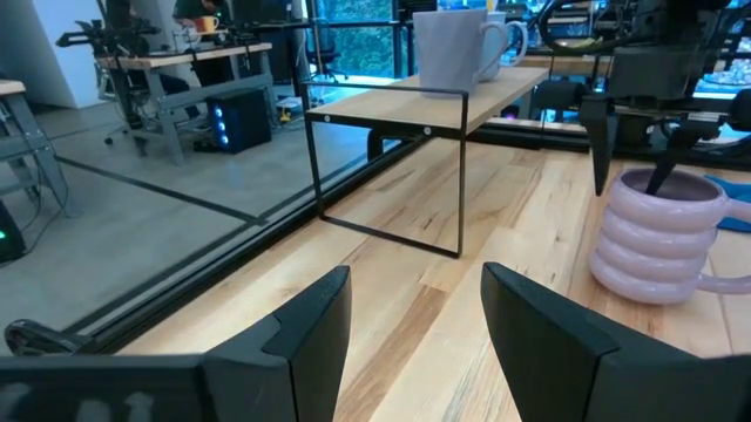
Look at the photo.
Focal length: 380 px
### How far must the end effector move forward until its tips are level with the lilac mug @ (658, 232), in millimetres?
190 mm

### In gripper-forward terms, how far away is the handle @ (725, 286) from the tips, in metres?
0.192 m

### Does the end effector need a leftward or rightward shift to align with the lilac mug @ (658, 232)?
right

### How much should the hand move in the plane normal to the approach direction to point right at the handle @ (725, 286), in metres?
0.290 m to the right; 0.115 m down

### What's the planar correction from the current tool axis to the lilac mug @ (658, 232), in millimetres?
218 mm to the right; 63 mm down

